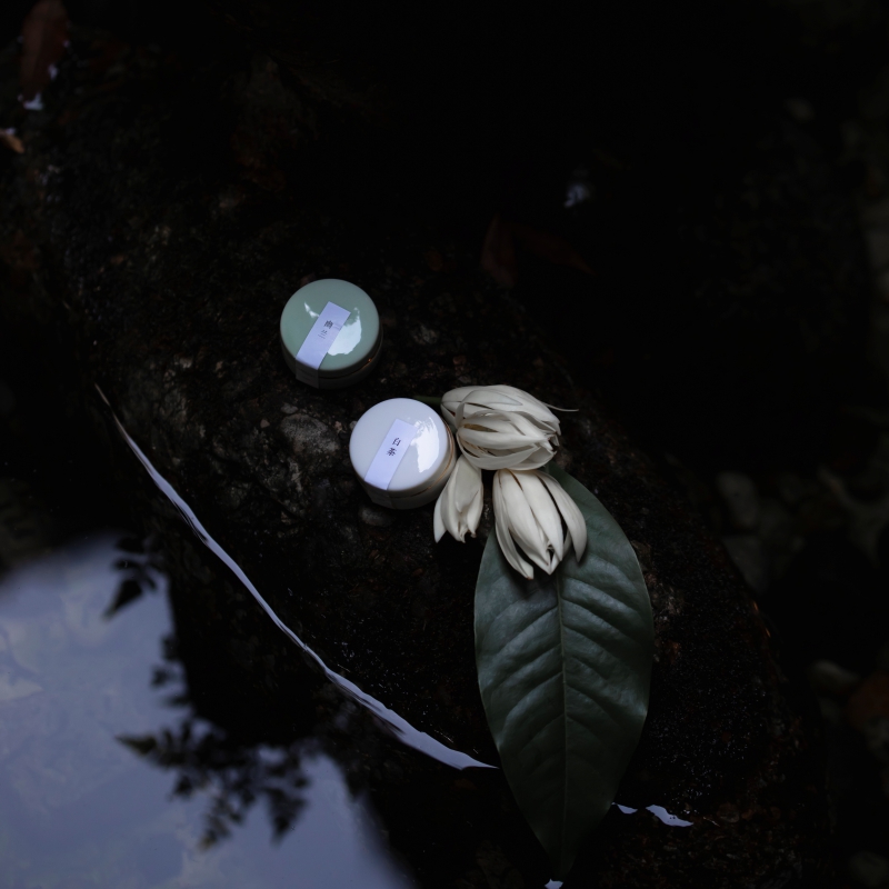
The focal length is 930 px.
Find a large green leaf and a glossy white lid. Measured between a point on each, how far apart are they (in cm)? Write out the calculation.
Large green leaf: pixel (566, 677), depth ≈ 35.3 cm
Glossy white lid: pixel (416, 455), depth ≈ 36.7 cm
Offset across the image ≈ 10.1 cm
Depth offset = 36.7 − 35.3 = 1.4 cm
Straight-line distance = √(offset across the image² + depth offset²) = √(10.1² + 1.4²) = 10.2 cm
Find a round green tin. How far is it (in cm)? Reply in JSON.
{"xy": [330, 333], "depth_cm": 38.7}
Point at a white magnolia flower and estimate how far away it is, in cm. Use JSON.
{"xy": [501, 427], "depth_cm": 35.2}
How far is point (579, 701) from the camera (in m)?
0.352
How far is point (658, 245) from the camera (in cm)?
51.7
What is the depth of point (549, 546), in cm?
34.8
